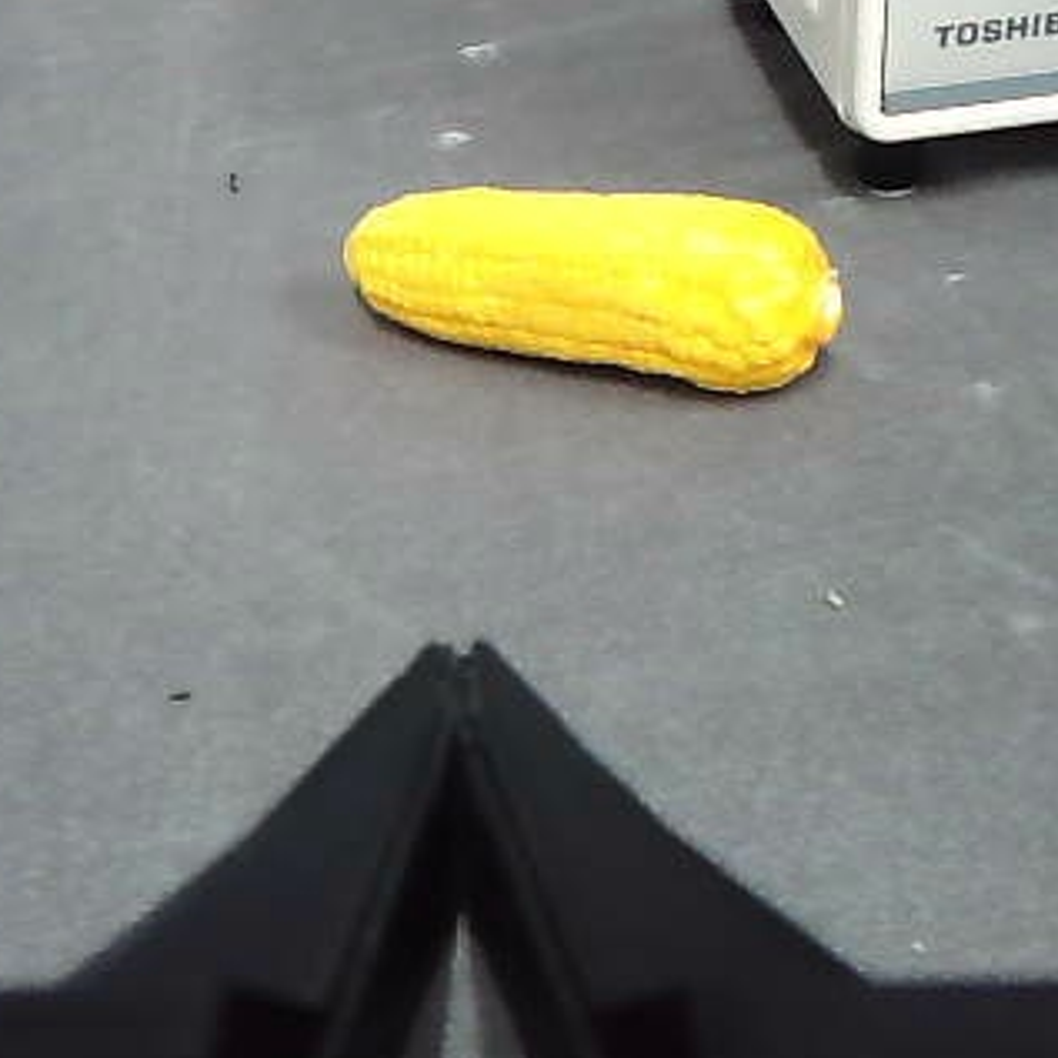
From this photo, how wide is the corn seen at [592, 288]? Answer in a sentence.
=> A gripper closing on the corn seen at [592, 288] needs an opening of about 0.043 m.
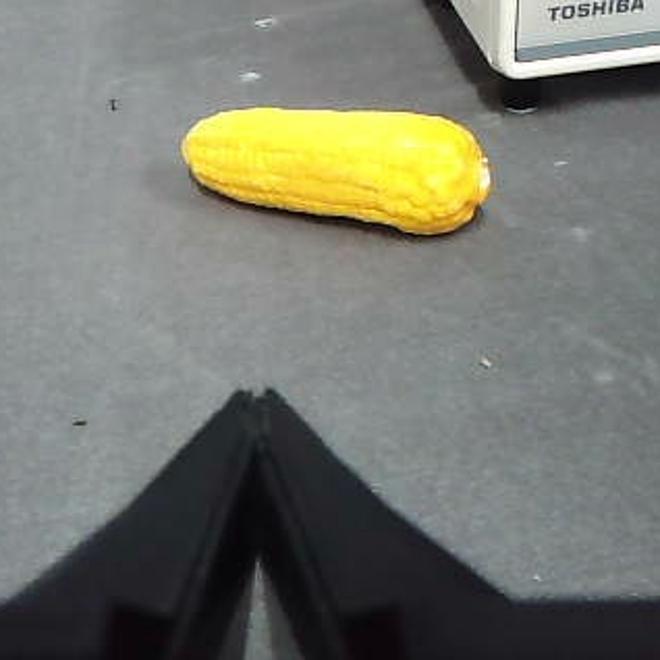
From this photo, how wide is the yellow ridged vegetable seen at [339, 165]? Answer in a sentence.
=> A gripper closing on the yellow ridged vegetable seen at [339, 165] needs an opening of about 0.043 m.
